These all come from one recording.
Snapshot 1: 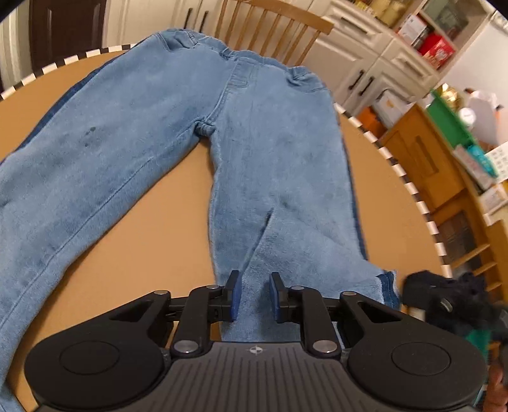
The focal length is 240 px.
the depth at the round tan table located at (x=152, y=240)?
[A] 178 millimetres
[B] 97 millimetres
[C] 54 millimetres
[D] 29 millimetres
A
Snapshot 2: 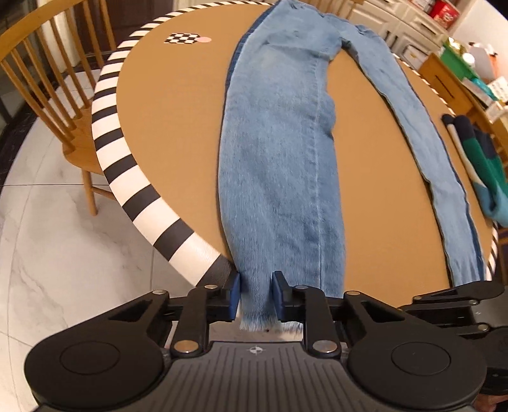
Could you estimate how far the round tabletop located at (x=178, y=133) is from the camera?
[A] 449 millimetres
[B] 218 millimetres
B
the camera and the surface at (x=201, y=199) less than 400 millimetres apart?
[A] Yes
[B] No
A
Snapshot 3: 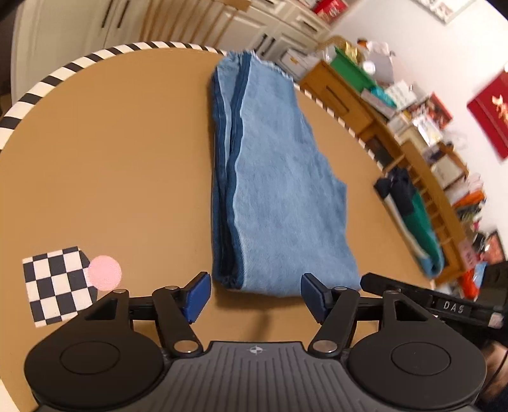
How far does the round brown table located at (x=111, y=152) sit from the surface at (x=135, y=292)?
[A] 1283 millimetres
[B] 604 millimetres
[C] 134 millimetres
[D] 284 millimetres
C
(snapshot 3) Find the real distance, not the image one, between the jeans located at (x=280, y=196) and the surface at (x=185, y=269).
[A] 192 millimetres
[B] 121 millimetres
B
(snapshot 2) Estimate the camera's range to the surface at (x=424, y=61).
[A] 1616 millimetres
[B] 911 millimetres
B
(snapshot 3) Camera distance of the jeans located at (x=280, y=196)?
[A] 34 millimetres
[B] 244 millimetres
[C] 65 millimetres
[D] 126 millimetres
B
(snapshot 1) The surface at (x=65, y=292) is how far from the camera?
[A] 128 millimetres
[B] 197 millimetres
A
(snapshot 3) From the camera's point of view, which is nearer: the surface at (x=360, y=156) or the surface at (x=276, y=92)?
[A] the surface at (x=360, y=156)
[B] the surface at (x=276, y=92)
B
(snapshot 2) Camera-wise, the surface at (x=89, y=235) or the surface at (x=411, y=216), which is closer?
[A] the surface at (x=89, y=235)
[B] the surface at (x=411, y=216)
B
